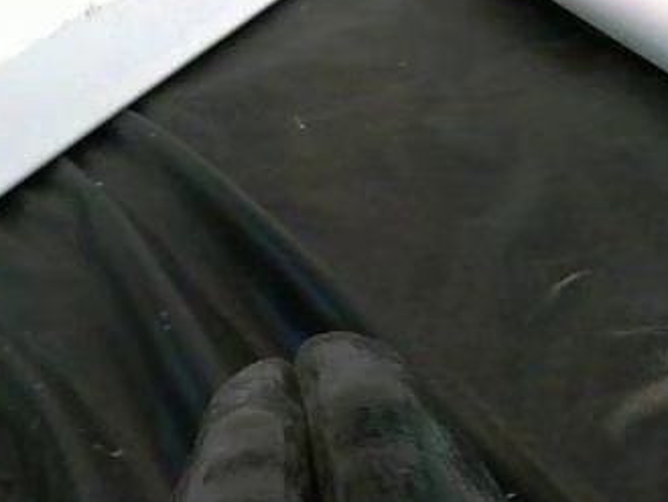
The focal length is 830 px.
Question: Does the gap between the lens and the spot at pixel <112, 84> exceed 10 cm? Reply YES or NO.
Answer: YES

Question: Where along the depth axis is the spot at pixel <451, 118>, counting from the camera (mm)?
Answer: 183

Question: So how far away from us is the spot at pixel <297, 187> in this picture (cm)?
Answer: 16.9

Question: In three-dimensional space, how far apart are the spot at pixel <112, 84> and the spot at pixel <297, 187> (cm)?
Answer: 5.7

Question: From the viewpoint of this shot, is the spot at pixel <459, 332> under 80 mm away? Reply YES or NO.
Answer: NO

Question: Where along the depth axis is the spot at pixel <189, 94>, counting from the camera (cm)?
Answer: 20.6

